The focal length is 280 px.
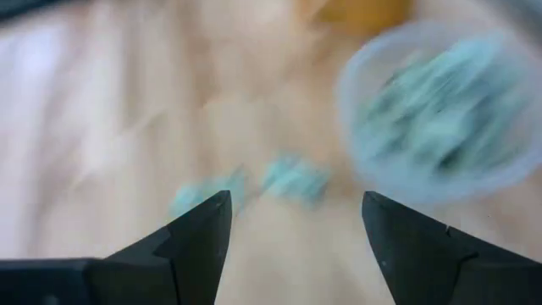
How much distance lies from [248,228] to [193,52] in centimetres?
22.0

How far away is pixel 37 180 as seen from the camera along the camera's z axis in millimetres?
269

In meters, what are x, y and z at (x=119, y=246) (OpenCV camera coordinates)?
(-0.126, 0.076, 0.224)

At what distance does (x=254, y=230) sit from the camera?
0.700ft

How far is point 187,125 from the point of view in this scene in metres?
0.272

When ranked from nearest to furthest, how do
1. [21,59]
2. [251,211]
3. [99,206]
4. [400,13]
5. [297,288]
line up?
[297,288], [251,211], [99,206], [400,13], [21,59]

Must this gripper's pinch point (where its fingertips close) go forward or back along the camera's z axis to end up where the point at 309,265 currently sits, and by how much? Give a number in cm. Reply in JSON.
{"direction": "forward", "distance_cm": 8.6}

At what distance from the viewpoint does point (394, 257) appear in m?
0.084

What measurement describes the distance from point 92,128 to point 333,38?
10.84 inches

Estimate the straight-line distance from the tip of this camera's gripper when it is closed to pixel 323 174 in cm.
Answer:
12.0

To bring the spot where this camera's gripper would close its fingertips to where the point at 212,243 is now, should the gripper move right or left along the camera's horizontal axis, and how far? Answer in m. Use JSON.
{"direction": "left", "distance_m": 0.028}

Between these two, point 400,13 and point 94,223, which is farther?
point 400,13

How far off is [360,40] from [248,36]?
126 mm

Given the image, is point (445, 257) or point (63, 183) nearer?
point (445, 257)

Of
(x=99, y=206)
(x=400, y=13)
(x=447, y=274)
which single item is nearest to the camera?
(x=447, y=274)

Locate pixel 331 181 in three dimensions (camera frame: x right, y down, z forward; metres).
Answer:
(0.047, 0.022, 0.222)

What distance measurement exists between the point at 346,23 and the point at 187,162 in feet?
0.678

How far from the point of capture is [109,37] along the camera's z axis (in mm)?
359

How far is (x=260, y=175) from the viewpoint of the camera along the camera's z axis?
0.235 metres

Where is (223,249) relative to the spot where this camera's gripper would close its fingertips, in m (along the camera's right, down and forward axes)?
(-0.027, 0.013, -0.017)

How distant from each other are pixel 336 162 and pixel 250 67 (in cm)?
14.4

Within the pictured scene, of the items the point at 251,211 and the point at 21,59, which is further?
the point at 21,59

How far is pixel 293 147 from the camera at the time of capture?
242mm

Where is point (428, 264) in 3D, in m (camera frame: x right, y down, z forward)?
(0.039, 0.028, 0.068)

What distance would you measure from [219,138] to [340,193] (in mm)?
120

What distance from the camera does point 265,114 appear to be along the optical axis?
0.263 m

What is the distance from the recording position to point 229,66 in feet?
0.989
